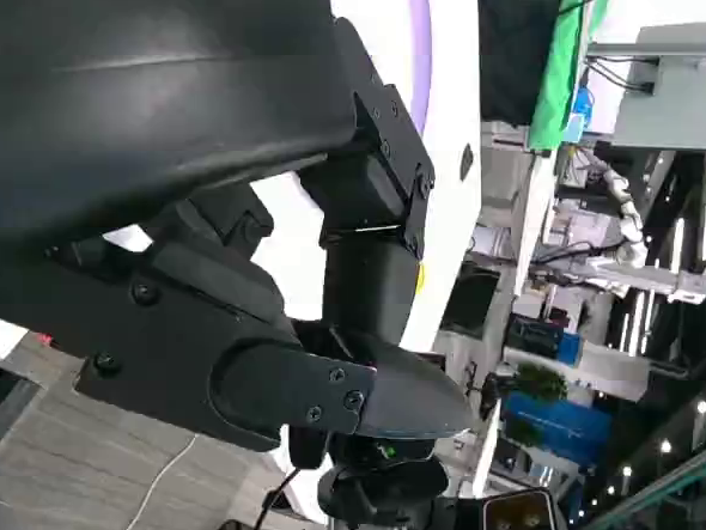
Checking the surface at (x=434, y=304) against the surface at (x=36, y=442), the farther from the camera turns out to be the surface at (x=36, y=442).
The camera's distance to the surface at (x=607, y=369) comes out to 4.52 metres.
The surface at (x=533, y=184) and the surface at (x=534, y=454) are 4.36 metres apart.
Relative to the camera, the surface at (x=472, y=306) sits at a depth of 2.71 metres.
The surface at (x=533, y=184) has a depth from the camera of 1.27 metres.
